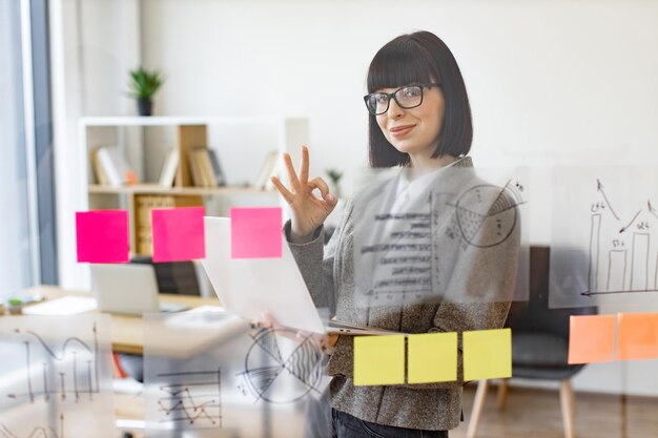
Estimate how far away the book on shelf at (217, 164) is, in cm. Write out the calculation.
Edges: (211, 148), (222, 186)
Physical size ≈ 19.8 cm
Apparent size = √((222 - 211)² + (186 - 148)²) = 40 px
Focal length ≈ 700 px
Depth = focal length · physical size / apparent size = 700 · 19.8 / 40 = 346.5 cm
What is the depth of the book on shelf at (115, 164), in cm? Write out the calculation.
Edges: (94, 172), (135, 172)
Physical size ≈ 19.5 cm
Apparent size = 135 - 94 = 41 px
Depth = focal length · physical size / apparent size = 700 · 19.5 / 41 = 332.9 cm
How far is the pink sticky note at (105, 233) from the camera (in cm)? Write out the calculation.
Edges: (75, 237), (129, 237)
Physical size ≈ 9.0 cm
Apparent size = 129 - 75 = 54 px
Depth = focal length · physical size / apparent size = 700 · 9.0 / 54 = 116.7 cm
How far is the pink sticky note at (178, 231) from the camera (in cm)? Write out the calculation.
Edges: (178, 207), (178, 261)
Physical size ≈ 9.0 cm
Apparent size = 261 - 207 = 54 px
Depth = focal length · physical size / apparent size = 700 · 9.0 / 54 = 116.7 cm
